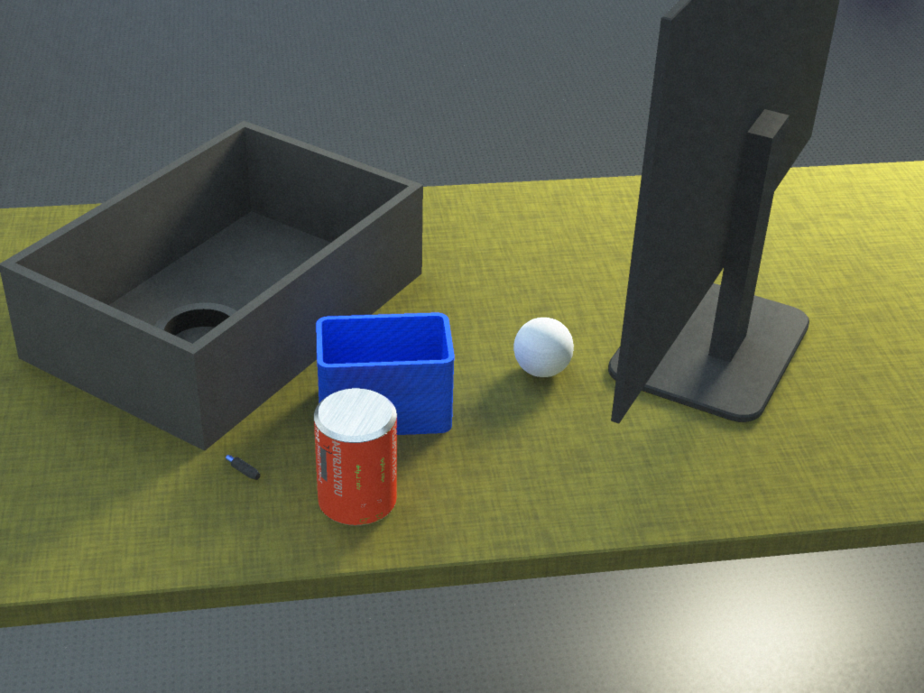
What distance is the ball seen at (543, 347) from the camera at? Reply in plain English.
=> Seen from the camera, the ball seen at (543, 347) lies at a depth of 1.39 m.
Could you estimate how far the bin seen at (396, 381) is from the camera? Reply in plain English.
=> The z-distance from the camera to the bin seen at (396, 381) is 1.31 m.
How far does the camera sit from the plug seen at (244, 467)? Reply in plain English.
=> The plug seen at (244, 467) lies at roughly 1.29 m from the camera.
